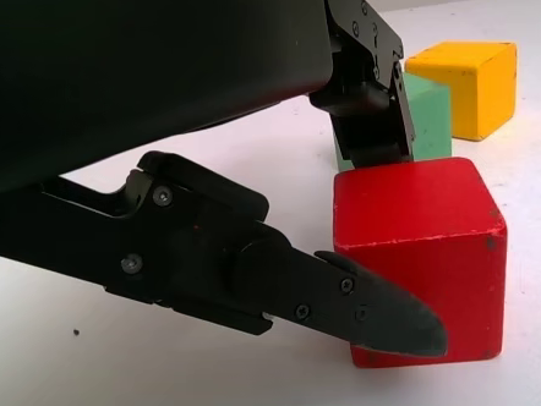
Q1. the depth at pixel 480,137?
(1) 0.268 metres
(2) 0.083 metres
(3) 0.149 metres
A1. 1

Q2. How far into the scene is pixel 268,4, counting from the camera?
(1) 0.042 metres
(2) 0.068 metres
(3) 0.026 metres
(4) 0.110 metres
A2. 2

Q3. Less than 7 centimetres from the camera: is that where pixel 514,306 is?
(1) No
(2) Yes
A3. 1

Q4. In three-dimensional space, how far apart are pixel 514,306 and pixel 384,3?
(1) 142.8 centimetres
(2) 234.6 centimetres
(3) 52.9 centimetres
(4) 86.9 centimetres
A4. 3

